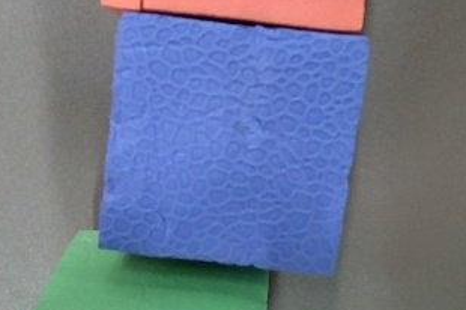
For this image, determine the depth of the purple block. [inches] Digits only. Answer: 5.4
What gripper opening do I need for the purple block in inches? Digits only. Answer: 2.3
